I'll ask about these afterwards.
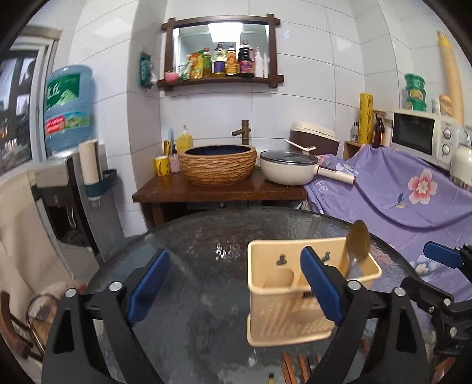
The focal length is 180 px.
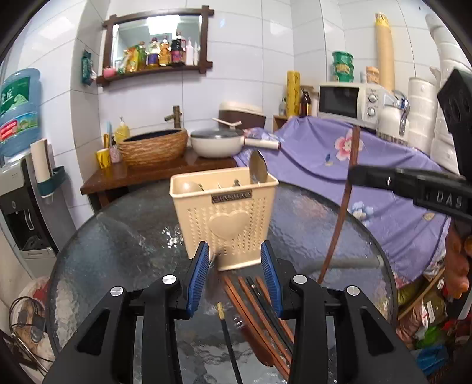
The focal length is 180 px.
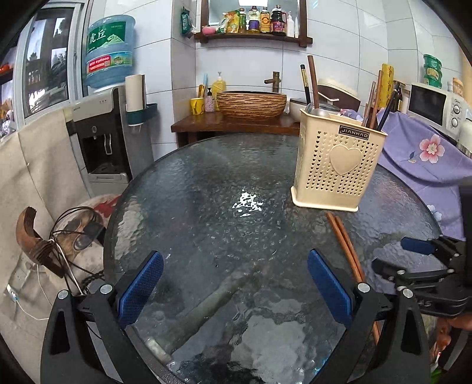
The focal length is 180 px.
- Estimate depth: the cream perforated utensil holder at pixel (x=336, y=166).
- 24.2 cm.
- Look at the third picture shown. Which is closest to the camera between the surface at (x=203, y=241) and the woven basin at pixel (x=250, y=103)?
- It's the surface at (x=203, y=241).
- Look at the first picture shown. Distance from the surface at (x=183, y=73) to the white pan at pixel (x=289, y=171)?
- I get 82.3 cm.
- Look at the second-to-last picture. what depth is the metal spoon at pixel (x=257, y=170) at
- It's 27.8 cm away.
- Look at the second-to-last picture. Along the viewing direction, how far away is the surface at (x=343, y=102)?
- 78.9 cm from the camera.
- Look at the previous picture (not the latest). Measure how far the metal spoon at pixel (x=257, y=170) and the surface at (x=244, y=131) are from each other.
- Looks like 80.1 cm.
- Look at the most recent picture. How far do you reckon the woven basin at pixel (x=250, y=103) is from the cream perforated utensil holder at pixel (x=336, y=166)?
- Looks like 64.8 cm.
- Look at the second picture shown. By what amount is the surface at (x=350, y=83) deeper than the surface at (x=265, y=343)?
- About 51.7 cm further away.
